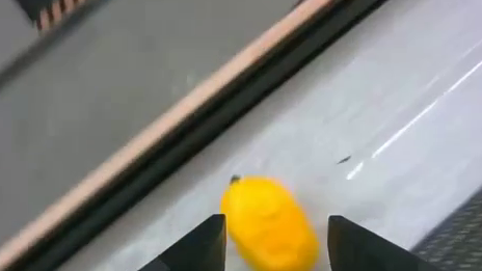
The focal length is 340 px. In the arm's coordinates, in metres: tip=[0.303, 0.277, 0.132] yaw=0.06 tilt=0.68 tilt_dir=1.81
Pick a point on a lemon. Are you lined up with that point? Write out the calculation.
Lemon: pixel (268, 225)
Where the gripper would land, going straight down: (288, 250)
Error right in the image ≈ -0.010 m
Error up in the image ≈ 0.014 m
Image right, in the arm's axes = (cos(yaw), sin(yaw)) = (cos(0.06), sin(0.06)) = (0.998, 0.060)
Image up, in the arm's axes = (-sin(yaw), cos(yaw)) = (-0.060, 0.998)
Move = error right * image right + error up * image up = -0.010 * (0.998, 0.060) + 0.014 * (-0.060, 0.998) = (-0.011, 0.013) m
New position = tip + move = (0.303, 0.277) + (-0.011, 0.013) = (0.292, 0.290) m
Distance to move = sqrt((-0.011)^2 + 0.013^2) = 0.017 m
Lined up (within 0.02 m)? 0.017 < 0.02, so yes
